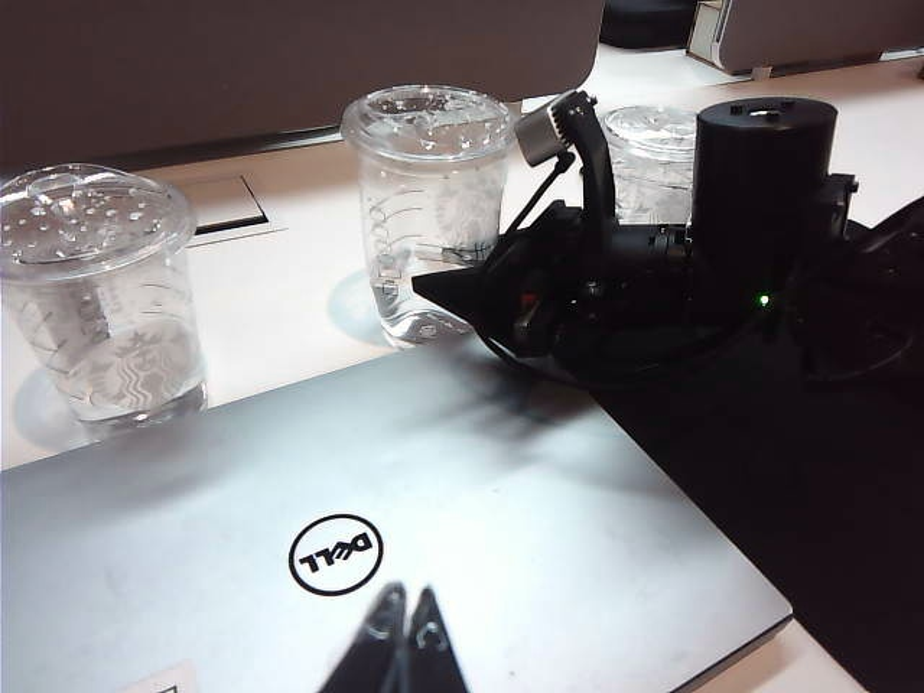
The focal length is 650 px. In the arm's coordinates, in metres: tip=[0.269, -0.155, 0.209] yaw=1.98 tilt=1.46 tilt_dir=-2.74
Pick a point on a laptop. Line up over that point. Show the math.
Laptop: pixel (223, 545)
Where the gripper would land: below the image
Gap right in the image ≈ -0.100 m
Gap up in the image ≈ 0.129 m
Image right, in the arm's axes = (cos(yaw), sin(yaw)) = (cos(1.98), sin(1.98)) = (-0.398, 0.917)
Image up, in the arm's axes = (-sin(yaw), cos(yaw)) = (-0.917, -0.398)
Move = gap right × image right + gap up × image up = -0.100 × (-0.398, 0.917) + 0.129 × (-0.917, -0.398) = (-0.078, -0.143) m
Goal = tip + move = (0.269, -0.155) + (-0.078, -0.143) = (0.191, -0.298) m
Length of the move = √((-0.078)² + (-0.143)²) = 0.163 m
Lined up before moving (within 0.02 m)? 0.163 ≥ 0.02, so no
